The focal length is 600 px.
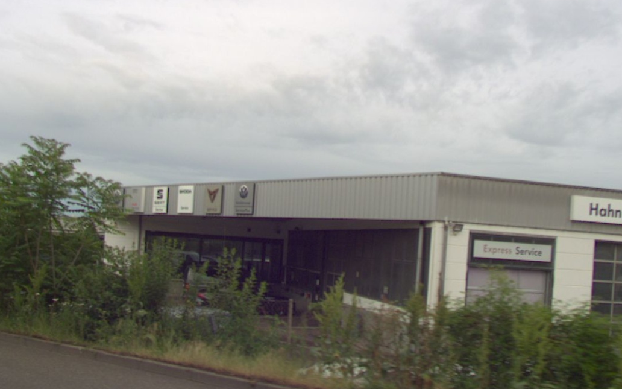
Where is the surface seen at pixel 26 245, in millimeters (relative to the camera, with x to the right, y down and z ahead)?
(-5617, 966, 11437)

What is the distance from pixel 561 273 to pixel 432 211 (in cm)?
478

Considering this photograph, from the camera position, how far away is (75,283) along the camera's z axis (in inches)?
397

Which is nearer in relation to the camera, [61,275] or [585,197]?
[61,275]

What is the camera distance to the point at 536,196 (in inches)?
756

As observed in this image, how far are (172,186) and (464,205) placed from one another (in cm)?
1432

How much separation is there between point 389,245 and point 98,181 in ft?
40.6

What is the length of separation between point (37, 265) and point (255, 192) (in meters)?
11.5

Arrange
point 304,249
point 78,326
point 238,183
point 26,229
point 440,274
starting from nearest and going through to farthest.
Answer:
point 78,326 → point 26,229 → point 440,274 → point 238,183 → point 304,249

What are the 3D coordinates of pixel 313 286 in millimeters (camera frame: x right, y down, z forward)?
(105, 4340, 29000)

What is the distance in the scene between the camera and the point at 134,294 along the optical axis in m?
9.47

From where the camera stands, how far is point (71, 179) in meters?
11.4

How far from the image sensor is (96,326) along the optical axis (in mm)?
9638

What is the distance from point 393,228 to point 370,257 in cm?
211

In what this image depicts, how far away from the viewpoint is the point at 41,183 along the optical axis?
34.5 feet

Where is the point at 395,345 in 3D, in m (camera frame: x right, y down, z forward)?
(2.77, 4.87, 19.83)

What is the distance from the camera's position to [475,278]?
1873cm

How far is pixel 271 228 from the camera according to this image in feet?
113

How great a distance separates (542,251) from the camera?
19110 mm

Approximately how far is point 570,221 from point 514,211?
80.9 inches

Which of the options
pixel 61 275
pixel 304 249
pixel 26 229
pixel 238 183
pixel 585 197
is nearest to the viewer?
pixel 61 275

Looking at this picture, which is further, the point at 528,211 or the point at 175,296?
the point at 528,211

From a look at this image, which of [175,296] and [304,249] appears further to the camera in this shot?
[304,249]
